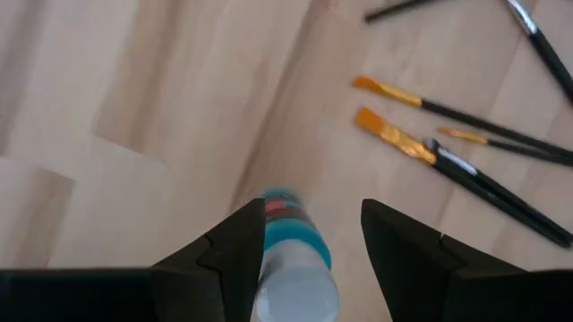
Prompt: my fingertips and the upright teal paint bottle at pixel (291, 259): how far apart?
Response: 24 millimeters.

